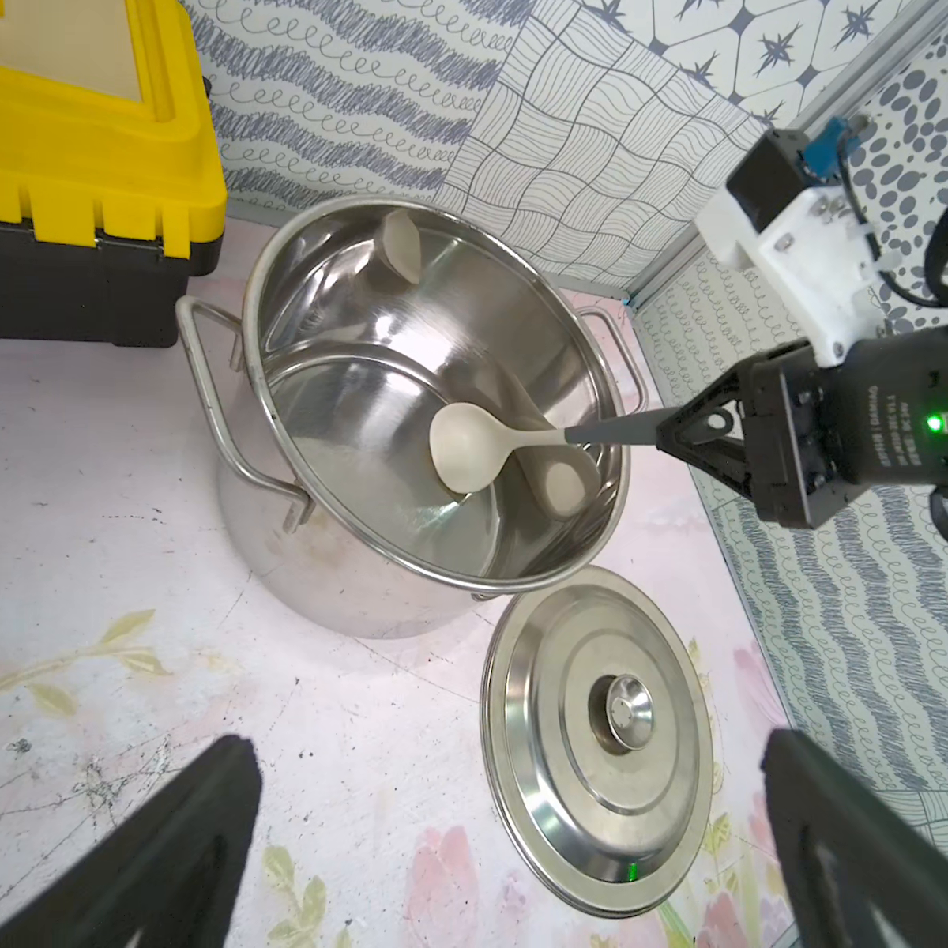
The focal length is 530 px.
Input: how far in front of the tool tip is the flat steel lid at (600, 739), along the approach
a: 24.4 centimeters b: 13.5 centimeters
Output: a
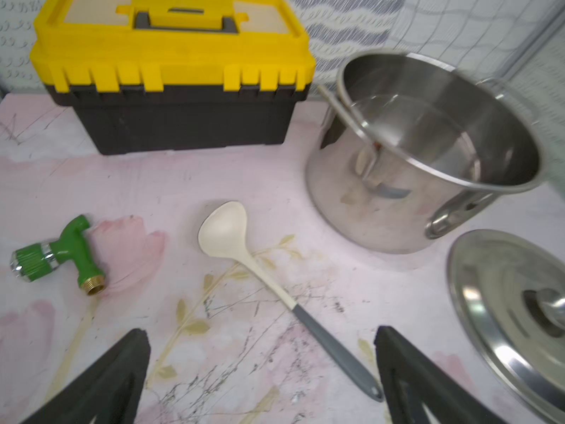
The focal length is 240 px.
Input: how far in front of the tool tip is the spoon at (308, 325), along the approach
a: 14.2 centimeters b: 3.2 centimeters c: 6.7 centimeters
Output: a
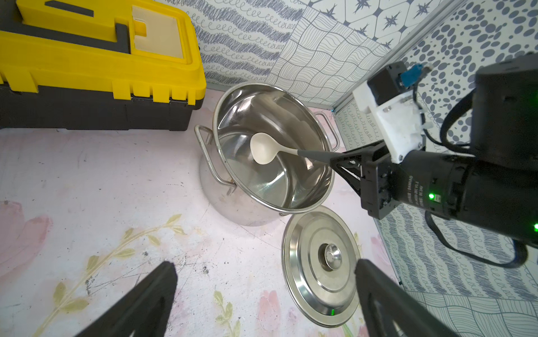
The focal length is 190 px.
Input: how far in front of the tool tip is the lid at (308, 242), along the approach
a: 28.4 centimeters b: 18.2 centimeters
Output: a
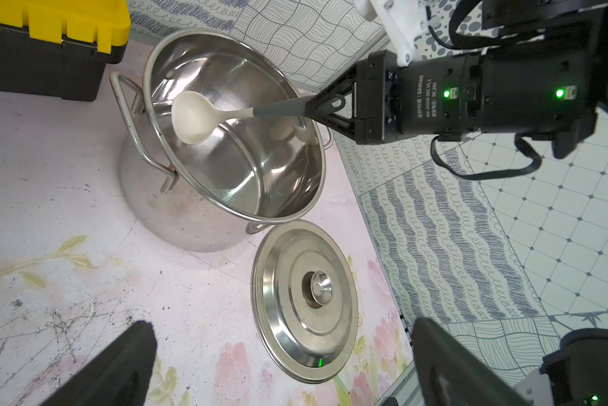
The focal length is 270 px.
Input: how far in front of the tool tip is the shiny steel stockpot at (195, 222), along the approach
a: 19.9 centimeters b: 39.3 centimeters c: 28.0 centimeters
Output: a
